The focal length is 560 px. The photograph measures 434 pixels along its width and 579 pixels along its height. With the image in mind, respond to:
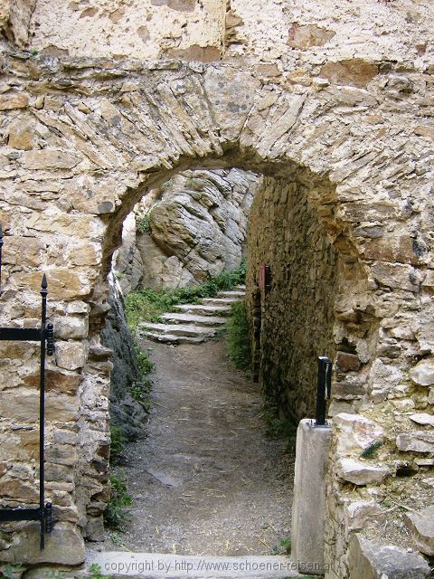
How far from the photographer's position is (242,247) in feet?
49.1

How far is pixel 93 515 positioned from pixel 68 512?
0.39m

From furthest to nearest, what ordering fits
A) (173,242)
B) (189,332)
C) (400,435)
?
(173,242) → (189,332) → (400,435)

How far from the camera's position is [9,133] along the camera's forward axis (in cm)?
308

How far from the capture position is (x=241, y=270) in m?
14.3

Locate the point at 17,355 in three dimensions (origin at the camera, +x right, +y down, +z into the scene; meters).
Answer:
(-1.08, 0.36, 3.03)

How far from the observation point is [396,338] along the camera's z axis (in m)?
3.09

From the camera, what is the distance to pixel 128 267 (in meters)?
13.2

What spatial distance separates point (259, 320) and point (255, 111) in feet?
19.6

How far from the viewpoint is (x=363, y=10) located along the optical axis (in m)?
3.22

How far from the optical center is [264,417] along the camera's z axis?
21.0 ft

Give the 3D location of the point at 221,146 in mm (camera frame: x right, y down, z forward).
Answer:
(29, -822, 3188)

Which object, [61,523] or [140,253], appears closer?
[61,523]

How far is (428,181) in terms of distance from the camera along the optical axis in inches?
124

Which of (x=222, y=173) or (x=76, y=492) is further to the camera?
(x=222, y=173)

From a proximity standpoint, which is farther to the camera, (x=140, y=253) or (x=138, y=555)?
(x=140, y=253)

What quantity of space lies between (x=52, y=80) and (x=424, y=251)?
7.49 feet

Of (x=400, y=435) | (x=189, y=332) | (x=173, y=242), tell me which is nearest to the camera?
(x=400, y=435)

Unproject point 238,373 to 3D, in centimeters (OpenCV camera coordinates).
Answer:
(34, 134, 890)

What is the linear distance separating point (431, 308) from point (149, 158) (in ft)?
5.83

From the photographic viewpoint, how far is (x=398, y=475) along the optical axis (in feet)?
9.15

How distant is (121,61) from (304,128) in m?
1.09

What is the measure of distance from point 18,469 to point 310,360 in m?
2.95
